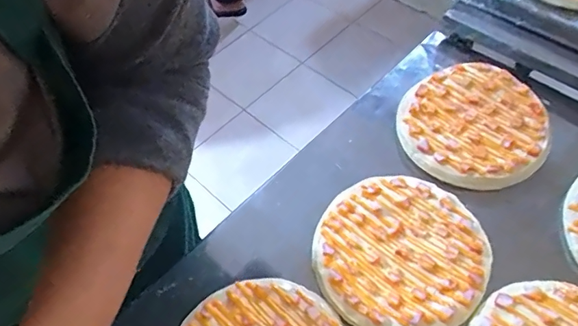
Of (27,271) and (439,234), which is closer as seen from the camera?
(27,271)

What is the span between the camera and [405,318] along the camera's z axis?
49.6cm

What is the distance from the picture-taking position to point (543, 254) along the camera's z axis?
0.544 meters

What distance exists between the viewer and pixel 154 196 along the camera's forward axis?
298 millimetres

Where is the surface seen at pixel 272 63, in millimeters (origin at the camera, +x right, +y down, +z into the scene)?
(-66, -392, 1827)

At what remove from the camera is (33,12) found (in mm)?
183

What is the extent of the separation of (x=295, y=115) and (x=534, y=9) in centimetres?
121.5

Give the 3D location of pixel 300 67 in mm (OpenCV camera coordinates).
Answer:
(46, -364, 1767)

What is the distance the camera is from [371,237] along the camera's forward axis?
1.831 feet

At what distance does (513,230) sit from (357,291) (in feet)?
0.708

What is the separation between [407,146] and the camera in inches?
24.68

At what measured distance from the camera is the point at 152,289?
558 millimetres

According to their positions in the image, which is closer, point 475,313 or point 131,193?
point 131,193

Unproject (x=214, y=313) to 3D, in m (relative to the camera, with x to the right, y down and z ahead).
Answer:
(-0.084, 0.169, 0.517)

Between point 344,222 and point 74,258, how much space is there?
0.361 meters

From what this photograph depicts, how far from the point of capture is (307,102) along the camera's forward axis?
1795 mm

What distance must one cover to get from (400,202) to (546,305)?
19.4cm

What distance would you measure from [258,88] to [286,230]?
4.263 feet

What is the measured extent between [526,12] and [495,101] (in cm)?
14.7

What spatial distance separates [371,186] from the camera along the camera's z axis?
595 millimetres

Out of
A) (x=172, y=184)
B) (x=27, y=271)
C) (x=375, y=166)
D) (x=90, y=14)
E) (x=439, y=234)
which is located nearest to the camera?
(x=90, y=14)

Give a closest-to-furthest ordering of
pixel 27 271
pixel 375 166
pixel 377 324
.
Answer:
pixel 27 271, pixel 377 324, pixel 375 166

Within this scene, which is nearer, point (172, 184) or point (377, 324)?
point (172, 184)
